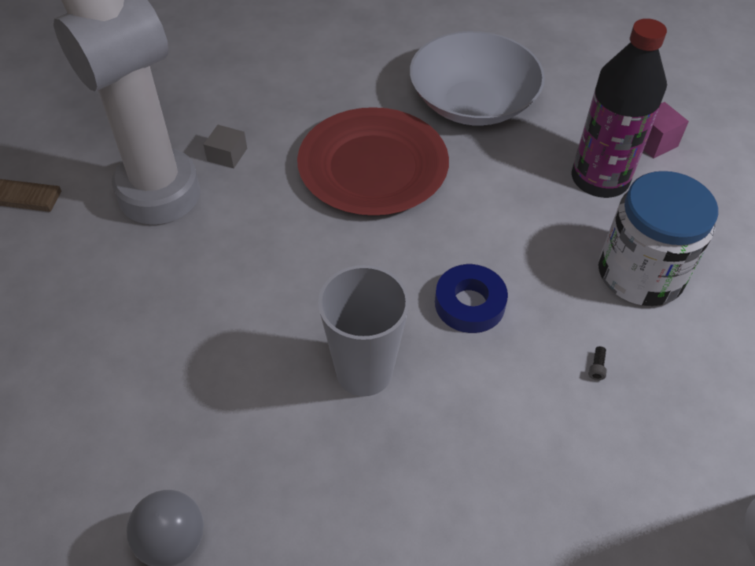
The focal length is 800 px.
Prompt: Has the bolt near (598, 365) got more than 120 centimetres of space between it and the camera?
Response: no

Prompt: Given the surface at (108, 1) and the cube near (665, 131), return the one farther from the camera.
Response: the cube near (665, 131)

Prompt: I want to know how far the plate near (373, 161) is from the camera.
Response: 87.4 centimetres

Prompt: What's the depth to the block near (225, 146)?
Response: 85.6 centimetres

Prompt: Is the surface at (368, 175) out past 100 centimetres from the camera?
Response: no

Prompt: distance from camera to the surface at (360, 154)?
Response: 88.1 centimetres

